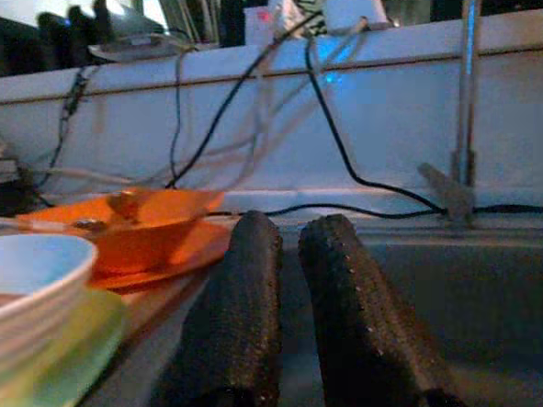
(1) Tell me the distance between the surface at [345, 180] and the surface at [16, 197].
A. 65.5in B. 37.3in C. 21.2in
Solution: C
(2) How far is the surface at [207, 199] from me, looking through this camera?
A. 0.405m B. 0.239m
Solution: A
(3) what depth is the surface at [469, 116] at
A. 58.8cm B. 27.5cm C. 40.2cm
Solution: C
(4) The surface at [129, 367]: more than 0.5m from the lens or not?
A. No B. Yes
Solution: A
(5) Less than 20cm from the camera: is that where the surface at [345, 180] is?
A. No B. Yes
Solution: A
